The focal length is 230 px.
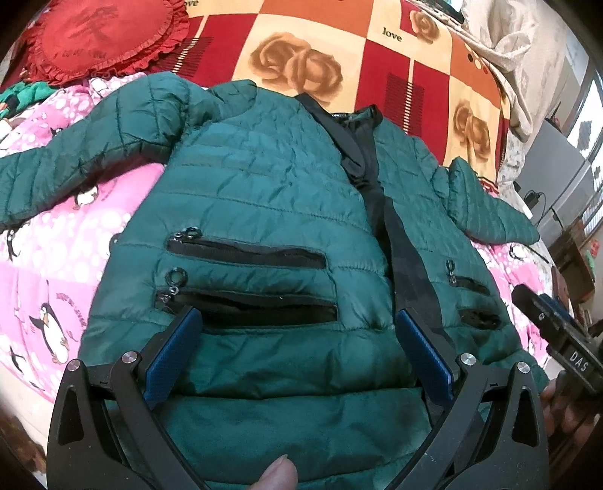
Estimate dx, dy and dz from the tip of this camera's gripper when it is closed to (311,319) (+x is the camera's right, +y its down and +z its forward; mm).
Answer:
(8, 8, 2)

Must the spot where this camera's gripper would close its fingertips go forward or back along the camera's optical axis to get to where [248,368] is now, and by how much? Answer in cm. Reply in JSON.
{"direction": "back", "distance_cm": 2.5}

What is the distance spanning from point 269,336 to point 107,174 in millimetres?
226

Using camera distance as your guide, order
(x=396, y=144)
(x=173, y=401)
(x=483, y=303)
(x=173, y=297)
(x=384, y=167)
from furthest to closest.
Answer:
(x=396, y=144)
(x=384, y=167)
(x=483, y=303)
(x=173, y=297)
(x=173, y=401)

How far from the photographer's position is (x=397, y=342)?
0.133 metres

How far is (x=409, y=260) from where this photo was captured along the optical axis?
19.9 centimetres

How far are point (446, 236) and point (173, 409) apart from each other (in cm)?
34.1

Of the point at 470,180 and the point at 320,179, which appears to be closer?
the point at 320,179

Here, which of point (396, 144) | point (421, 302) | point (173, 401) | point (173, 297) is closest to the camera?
point (173, 401)

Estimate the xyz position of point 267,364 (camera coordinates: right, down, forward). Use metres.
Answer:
(-0.016, 0.061, 0.110)

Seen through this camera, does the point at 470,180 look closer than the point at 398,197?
No

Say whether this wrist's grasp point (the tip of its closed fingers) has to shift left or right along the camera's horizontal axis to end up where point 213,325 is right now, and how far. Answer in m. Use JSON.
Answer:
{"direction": "left", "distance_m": 0.047}

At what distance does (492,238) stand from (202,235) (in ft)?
1.786

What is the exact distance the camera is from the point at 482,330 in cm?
18.5

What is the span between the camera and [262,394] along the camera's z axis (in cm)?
10.0

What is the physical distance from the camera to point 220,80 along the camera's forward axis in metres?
0.371

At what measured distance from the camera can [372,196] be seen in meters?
0.256

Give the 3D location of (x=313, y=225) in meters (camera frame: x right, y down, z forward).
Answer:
(0.012, -0.018, 0.189)

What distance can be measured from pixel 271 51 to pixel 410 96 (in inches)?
13.54

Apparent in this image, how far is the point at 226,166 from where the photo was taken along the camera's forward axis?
205 millimetres

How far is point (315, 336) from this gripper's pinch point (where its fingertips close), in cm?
2.0

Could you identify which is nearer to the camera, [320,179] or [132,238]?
[132,238]

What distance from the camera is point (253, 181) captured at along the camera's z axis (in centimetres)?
20.2

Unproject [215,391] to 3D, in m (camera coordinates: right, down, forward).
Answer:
(-0.042, 0.073, 0.095)

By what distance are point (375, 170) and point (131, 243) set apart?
32.6 centimetres

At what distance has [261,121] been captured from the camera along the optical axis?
0.287 m

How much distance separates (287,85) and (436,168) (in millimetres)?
354
